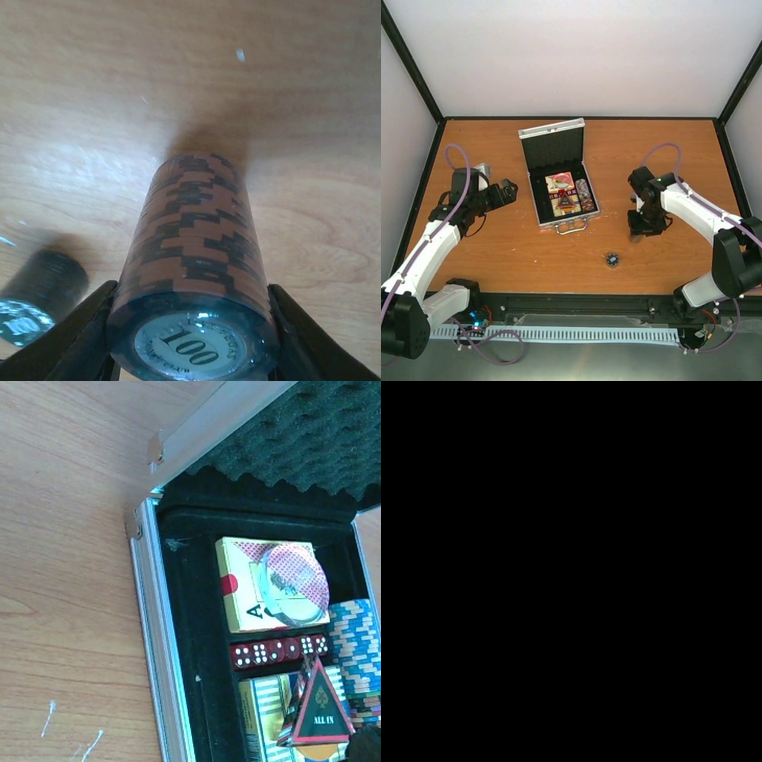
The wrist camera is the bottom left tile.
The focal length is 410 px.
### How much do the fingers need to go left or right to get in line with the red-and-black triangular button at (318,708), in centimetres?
Right by 10.6 centimetres.

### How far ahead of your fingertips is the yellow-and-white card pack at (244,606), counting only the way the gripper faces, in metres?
0.174 metres.

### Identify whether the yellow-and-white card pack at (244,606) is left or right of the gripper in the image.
Right.

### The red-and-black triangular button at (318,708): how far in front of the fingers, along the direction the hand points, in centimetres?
14.1 centimetres.

